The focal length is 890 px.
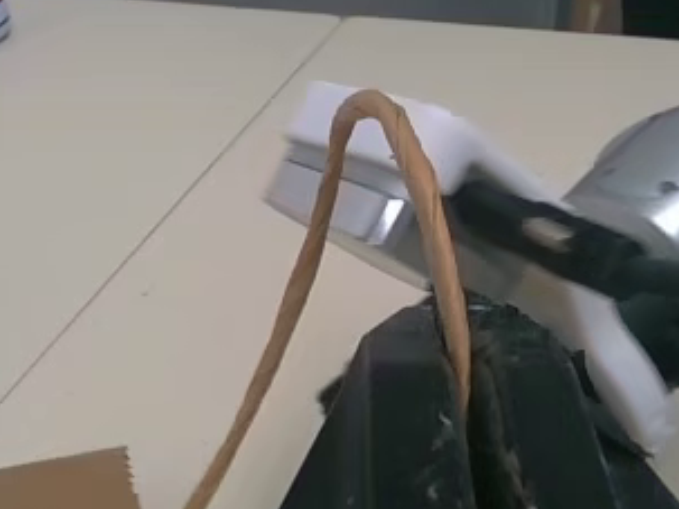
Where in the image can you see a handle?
[321, 229]

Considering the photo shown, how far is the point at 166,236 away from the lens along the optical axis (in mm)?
488

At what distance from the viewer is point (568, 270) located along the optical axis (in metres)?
0.15

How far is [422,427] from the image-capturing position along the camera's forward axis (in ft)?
0.22

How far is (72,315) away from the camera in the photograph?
43.7 cm

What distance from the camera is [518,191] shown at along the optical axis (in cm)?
17.3

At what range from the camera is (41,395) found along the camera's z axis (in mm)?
390

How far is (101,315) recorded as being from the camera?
17.14 inches

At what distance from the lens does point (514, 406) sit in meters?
0.07

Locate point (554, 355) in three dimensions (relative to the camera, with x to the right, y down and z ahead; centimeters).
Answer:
(1.9, 0.9, 7.6)

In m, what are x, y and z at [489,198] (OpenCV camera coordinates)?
(0.028, -0.010, 0.163)

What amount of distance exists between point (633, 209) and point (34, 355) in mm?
301
